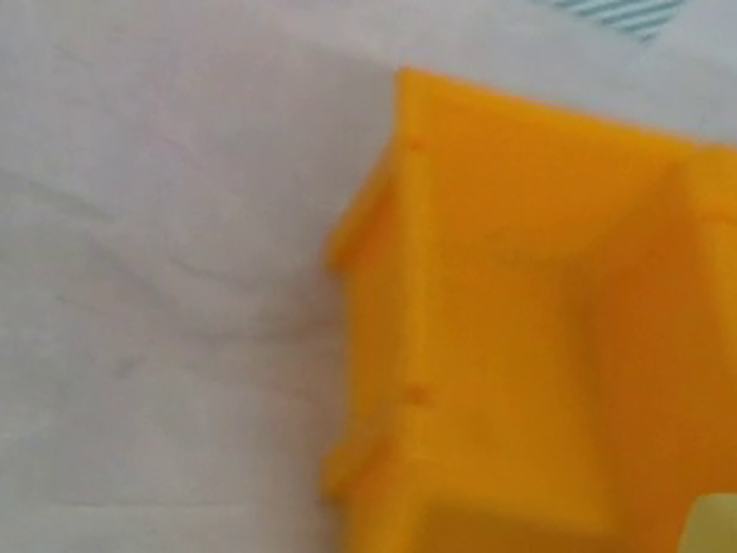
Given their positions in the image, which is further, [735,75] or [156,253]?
[735,75]

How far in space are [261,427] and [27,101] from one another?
16.0cm

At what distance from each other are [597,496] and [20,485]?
199 millimetres

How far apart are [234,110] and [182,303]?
9.9 centimetres

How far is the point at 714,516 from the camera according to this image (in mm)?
96

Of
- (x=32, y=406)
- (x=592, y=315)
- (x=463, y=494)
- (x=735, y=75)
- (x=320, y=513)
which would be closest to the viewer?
(x=32, y=406)

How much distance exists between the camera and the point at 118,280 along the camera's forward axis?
332 mm

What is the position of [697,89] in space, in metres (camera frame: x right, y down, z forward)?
(0.169, -0.099, 0.515)

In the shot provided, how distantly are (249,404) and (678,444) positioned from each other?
5.51 inches

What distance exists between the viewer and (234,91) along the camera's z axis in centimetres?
39.9

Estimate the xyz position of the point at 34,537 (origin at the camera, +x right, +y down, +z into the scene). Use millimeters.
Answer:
(-101, 79, 277)

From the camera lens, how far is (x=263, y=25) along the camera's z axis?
0.427 meters

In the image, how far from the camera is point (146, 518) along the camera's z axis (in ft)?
0.964

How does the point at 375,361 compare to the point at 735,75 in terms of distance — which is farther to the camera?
the point at 735,75

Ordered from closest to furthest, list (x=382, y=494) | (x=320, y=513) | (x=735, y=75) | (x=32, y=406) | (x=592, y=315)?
(x=382, y=494)
(x=32, y=406)
(x=320, y=513)
(x=592, y=315)
(x=735, y=75)

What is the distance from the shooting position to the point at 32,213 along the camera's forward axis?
33.2 cm

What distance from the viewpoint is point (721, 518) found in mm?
95

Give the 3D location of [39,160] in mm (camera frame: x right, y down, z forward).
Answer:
(-126, -44, 344)

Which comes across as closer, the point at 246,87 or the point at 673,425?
the point at 673,425

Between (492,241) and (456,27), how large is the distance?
13.6 cm

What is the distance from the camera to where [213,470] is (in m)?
0.311

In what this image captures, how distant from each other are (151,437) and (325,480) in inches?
2.35

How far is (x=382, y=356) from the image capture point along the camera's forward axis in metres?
0.306
